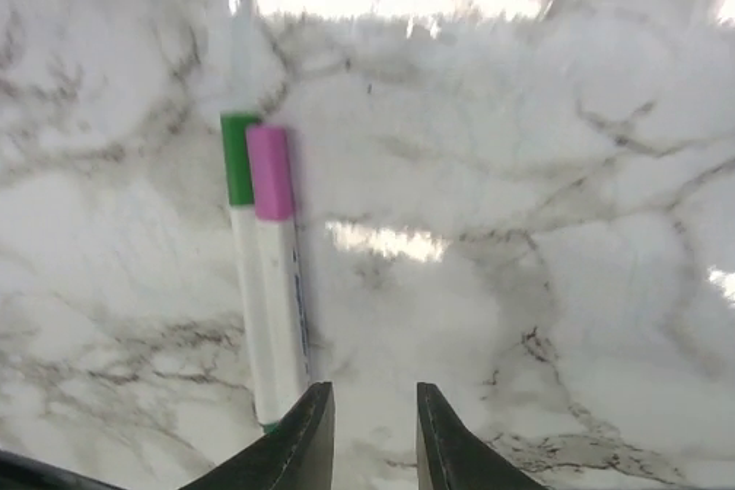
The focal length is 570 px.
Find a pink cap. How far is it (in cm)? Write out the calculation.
Position in the image: (267, 142)
Edge pixels: (265, 126), (275, 220)
Span in the image = sqrt((275 - 265)**2 + (220 - 126)**2) = 95 px
Actual span ~ 3.0 cm
Distance from the camera = focal length * actual span / span in the image = 570 * 3.0 / 95 = 18.0 cm
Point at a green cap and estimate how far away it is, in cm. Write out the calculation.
Position in the image: (235, 123)
Edge pixels: (240, 113), (240, 204)
Span in the image = 204 - 113 = 91 px
Actual span ~ 3.0 cm
Distance from the camera = focal length * actual span / span in the image = 570 * 3.0 / 91 = 18.8 cm
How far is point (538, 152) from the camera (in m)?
0.17
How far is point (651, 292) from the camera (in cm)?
17.1
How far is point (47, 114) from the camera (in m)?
0.22
